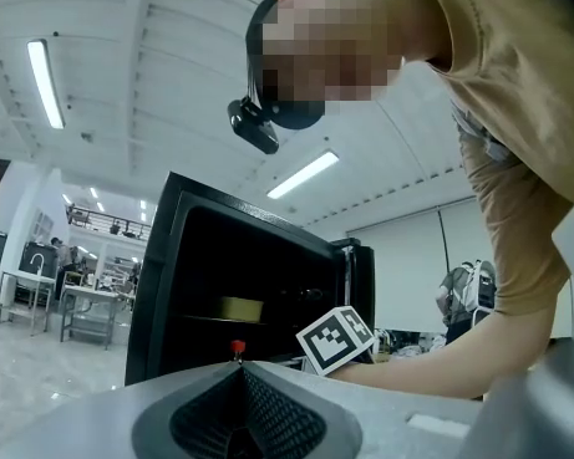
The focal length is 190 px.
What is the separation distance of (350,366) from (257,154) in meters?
3.06

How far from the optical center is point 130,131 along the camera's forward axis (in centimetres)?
199.4

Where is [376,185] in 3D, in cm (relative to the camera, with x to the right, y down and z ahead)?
(166.2, -82.4, 348.4)

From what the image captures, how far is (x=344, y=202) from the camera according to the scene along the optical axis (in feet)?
13.11

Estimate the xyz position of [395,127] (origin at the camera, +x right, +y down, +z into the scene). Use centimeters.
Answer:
(145.8, -136.3, 233.3)

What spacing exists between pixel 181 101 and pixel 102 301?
10.498 feet

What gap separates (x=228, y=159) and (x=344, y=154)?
5.881 ft

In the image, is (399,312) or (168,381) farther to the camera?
(399,312)

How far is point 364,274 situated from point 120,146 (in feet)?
11.58

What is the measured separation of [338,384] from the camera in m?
0.07

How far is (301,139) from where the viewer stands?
261.0 centimetres

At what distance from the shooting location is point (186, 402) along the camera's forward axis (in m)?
0.04

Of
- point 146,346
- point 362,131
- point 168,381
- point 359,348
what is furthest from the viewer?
point 362,131

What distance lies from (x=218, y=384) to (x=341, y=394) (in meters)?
0.06

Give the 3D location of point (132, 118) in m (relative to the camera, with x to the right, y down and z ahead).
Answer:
(-1.969, -1.632, 1.892)

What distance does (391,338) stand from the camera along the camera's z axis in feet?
8.90

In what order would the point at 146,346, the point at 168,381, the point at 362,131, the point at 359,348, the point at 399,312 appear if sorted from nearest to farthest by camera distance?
the point at 168,381
the point at 146,346
the point at 359,348
the point at 362,131
the point at 399,312

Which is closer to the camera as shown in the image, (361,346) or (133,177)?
(361,346)

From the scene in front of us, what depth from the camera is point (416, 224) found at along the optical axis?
11.261 feet

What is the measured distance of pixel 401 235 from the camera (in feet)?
11.70

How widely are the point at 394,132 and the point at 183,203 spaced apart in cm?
300.4

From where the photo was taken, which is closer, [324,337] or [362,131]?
[324,337]

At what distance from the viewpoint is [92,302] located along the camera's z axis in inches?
73.35
